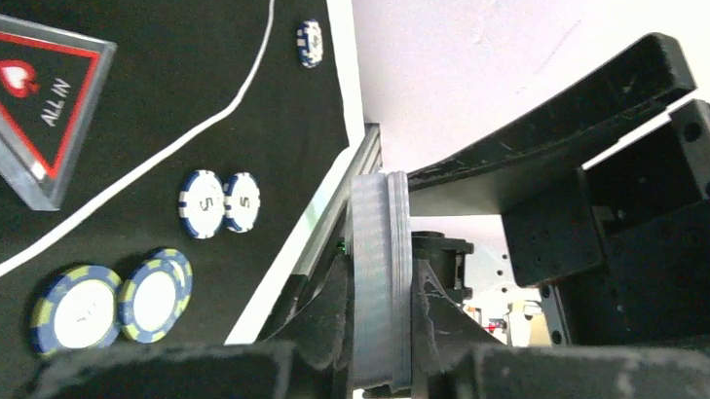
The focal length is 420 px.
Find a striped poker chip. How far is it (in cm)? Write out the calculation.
Location: (311, 36)
Endpoints: (309, 19), (309, 67)
Apparent span = 67 − 19 = 48 px
Real span ≈ 4.1 cm
Depth = focal length × real span ÷ apparent span = 420 × 4.1 ÷ 48 = 35.9 cm
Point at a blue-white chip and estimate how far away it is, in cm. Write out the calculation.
Location: (72, 316)
Endpoints: (33, 311), (115, 311)
Apparent span = 115 − 33 = 82 px
Real span ≈ 3.2 cm
Depth = focal length × real span ÷ apparent span = 420 × 3.2 ÷ 82 = 16.4 cm
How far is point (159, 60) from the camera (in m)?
0.21
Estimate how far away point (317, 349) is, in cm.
7.1
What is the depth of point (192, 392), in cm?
3.2
